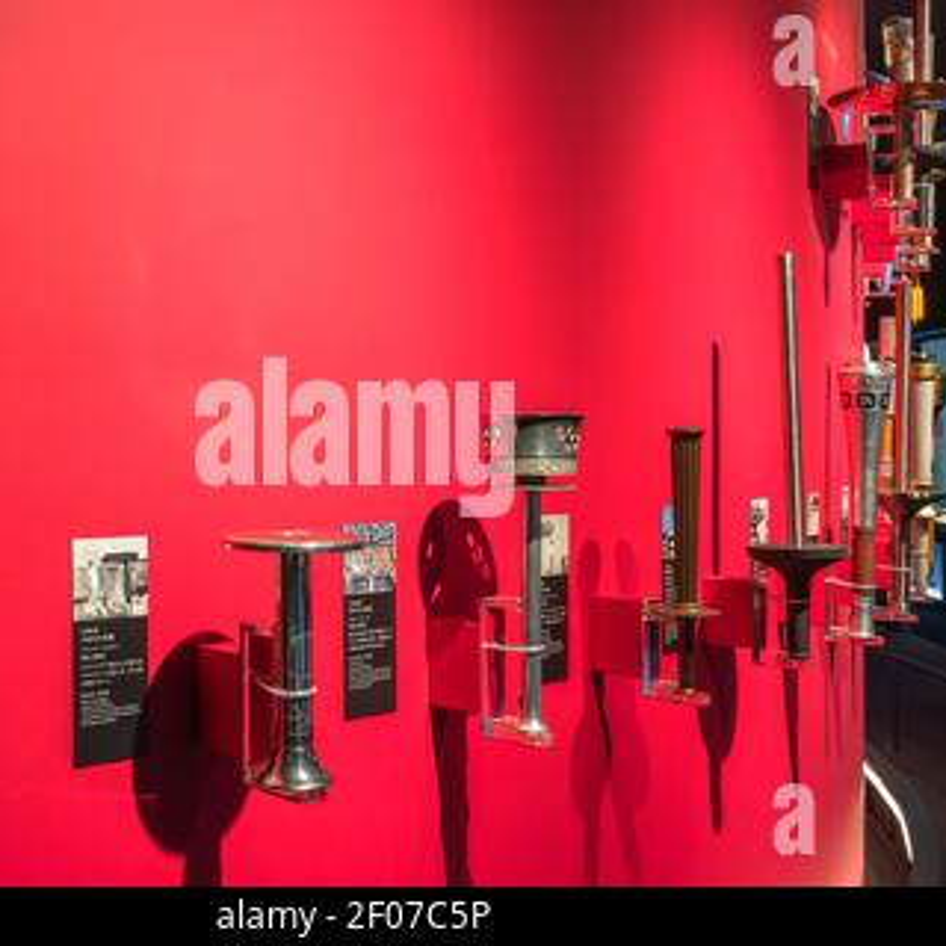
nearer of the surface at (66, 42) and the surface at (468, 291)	the surface at (66, 42)
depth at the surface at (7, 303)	227 centimeters
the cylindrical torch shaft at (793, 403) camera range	321 centimeters
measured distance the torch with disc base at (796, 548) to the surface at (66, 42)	140 centimeters
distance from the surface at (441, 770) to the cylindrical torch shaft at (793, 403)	96 centimeters
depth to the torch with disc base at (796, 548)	299 centimeters
